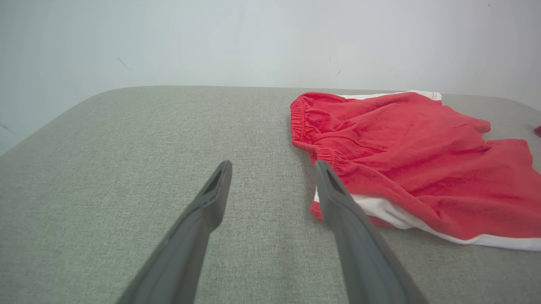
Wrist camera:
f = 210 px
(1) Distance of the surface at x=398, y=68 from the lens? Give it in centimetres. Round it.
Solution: roughly 60 cm
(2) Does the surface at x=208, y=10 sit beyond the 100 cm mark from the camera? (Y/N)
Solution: N
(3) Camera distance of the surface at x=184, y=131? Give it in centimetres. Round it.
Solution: roughly 28 cm
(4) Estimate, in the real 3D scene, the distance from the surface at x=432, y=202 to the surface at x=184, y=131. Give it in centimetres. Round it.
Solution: roughly 29 cm
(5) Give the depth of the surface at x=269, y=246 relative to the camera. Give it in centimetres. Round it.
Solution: roughly 17 cm
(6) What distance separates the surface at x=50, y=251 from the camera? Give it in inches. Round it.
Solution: roughly 6 in
